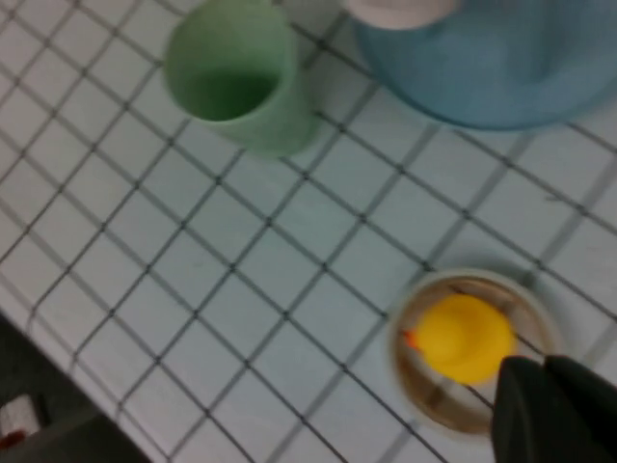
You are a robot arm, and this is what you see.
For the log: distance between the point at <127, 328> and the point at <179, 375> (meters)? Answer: 0.051 m
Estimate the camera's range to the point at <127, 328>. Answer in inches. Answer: 15.7 in
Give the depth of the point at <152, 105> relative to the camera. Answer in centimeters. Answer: 43.6 cm
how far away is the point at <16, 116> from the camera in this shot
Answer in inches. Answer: 18.3 in
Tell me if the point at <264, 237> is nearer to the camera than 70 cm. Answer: Yep
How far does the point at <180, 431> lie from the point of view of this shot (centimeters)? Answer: 37.4 cm
